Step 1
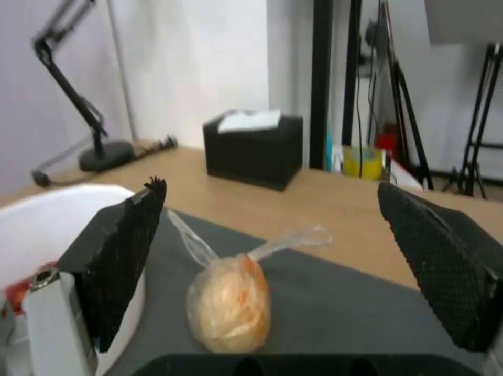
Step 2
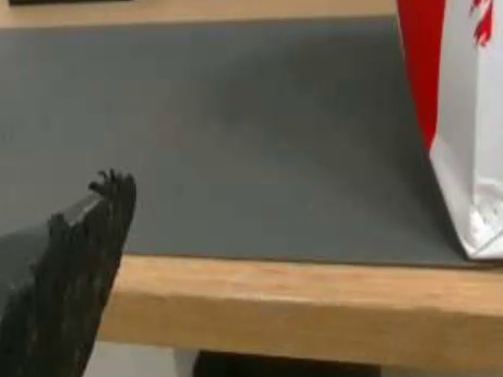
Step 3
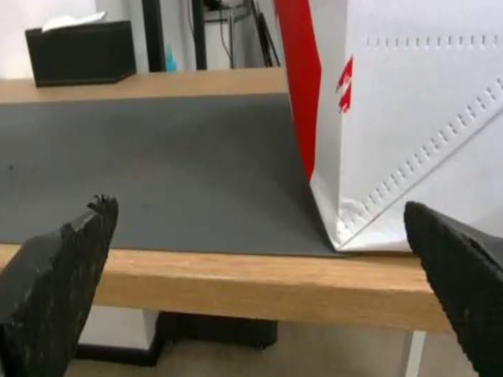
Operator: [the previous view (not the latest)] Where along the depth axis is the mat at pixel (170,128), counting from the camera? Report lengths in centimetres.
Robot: 39.8 cm
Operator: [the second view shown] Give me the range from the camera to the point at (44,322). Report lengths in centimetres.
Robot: 9.4 cm
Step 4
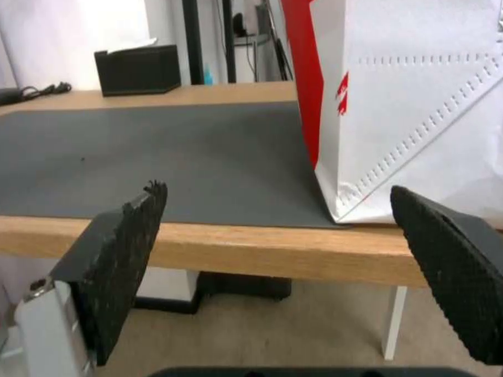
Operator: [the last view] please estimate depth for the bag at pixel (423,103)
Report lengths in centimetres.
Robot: 20.1 cm
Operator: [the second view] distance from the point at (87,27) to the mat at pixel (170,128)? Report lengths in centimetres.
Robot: 32.3 cm
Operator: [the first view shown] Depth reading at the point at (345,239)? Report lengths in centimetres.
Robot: 39.2 cm
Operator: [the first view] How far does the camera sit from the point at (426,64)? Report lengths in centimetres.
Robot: 216.0 cm
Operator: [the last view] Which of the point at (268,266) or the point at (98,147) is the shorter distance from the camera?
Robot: the point at (268,266)
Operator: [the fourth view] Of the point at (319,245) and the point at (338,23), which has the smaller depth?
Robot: the point at (338,23)
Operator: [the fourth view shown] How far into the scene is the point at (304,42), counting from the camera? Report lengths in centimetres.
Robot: 24.4 cm
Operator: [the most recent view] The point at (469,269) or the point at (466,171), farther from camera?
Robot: the point at (466,171)
